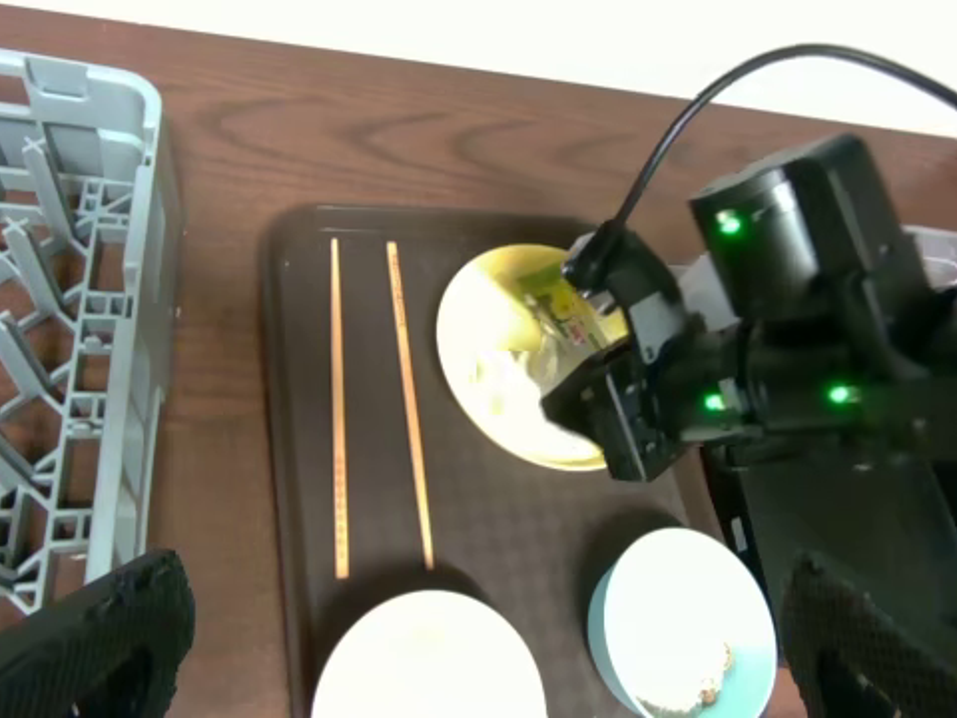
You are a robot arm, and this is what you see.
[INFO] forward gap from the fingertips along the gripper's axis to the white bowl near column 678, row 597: 9.6 in
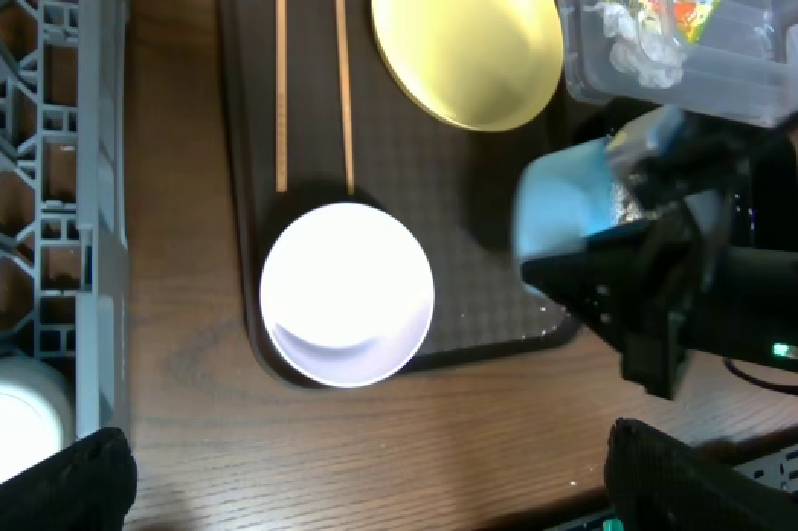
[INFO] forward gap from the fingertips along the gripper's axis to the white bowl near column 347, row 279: 10.0 in
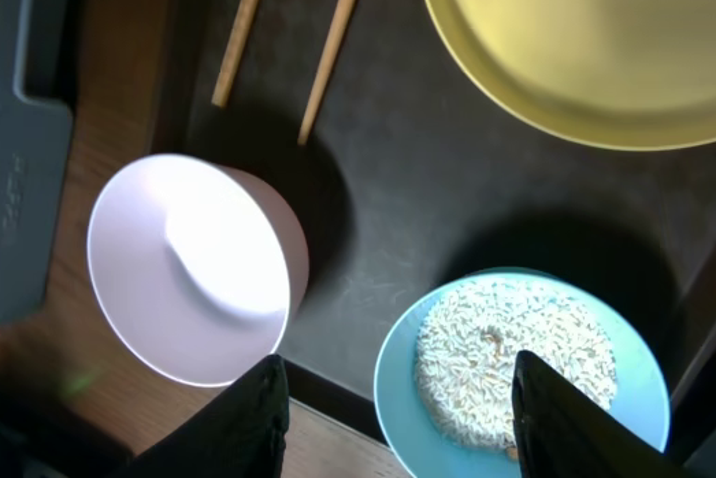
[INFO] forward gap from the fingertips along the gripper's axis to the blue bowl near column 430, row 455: 3.2 in
